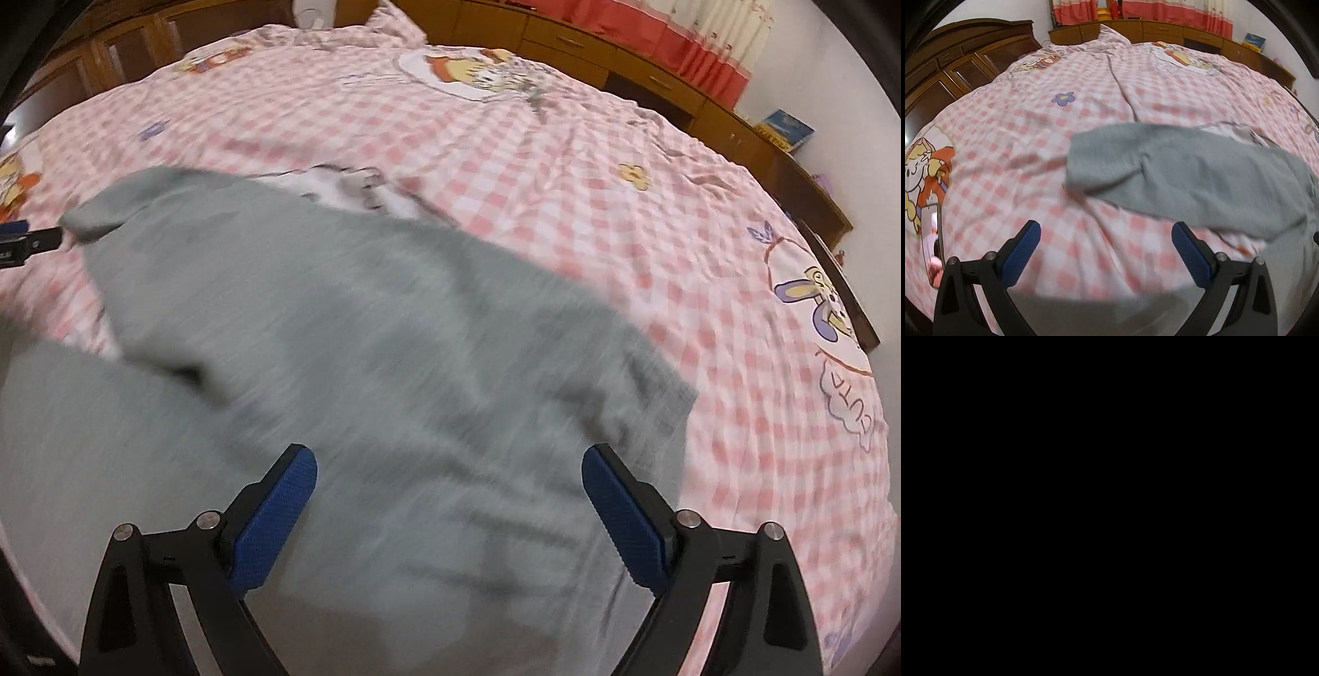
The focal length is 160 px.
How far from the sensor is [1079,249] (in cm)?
14.5

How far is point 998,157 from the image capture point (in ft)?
0.75

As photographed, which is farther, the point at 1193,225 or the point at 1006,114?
the point at 1006,114

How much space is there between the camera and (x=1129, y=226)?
158mm

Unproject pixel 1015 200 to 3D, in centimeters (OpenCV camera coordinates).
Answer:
(-12.6, 3.4, 19.4)

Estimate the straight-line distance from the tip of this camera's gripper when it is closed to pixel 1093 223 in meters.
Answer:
0.04

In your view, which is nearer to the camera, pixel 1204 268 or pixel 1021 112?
pixel 1204 268

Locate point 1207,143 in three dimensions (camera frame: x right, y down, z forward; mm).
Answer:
(165, -53, 214)

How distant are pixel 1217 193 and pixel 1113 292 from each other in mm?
167

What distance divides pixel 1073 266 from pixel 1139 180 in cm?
12.5

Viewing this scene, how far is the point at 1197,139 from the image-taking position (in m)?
0.23

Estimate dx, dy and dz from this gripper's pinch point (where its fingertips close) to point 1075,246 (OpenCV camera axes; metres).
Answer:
(-0.030, 0.037, 0.018)

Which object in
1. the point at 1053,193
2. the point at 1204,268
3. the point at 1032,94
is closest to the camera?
the point at 1204,268

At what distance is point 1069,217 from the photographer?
17.3cm

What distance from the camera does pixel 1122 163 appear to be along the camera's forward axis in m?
0.21

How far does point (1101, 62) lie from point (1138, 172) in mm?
488

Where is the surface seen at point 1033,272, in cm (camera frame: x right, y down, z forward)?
(-7.1, 9.6, 12.4)

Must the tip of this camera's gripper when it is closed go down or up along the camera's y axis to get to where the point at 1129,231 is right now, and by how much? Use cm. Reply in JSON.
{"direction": "down", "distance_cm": 2.1}

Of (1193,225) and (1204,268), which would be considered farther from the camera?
(1193,225)

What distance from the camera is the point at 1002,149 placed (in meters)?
0.23

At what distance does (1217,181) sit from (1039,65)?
1.981 feet

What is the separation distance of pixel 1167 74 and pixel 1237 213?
386 millimetres

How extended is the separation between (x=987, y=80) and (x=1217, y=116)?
3.309 ft

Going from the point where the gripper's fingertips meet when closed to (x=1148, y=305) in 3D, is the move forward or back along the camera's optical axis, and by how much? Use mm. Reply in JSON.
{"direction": "back", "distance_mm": 30}

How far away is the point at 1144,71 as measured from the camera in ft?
1.20

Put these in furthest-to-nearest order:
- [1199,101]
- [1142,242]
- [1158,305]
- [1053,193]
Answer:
[1199,101]
[1053,193]
[1142,242]
[1158,305]

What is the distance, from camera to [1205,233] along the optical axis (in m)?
0.14
